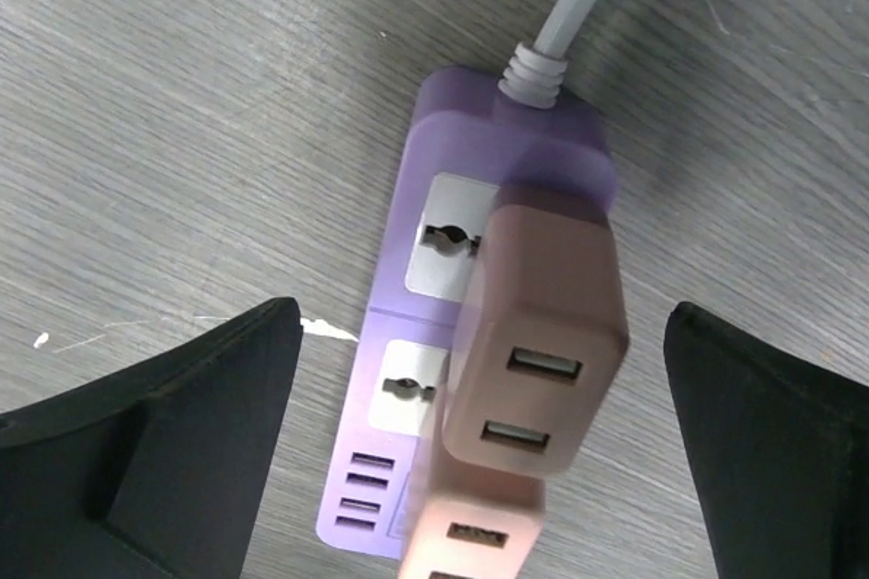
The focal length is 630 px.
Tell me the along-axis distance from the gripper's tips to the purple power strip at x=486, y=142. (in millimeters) To be level with the purple power strip at x=486, y=142, the gripper must still advance 20 millimeters.
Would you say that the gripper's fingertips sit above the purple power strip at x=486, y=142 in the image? No.
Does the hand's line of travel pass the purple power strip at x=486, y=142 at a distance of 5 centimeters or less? yes
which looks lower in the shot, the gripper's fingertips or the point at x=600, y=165 The gripper's fingertips are lower in the shot.
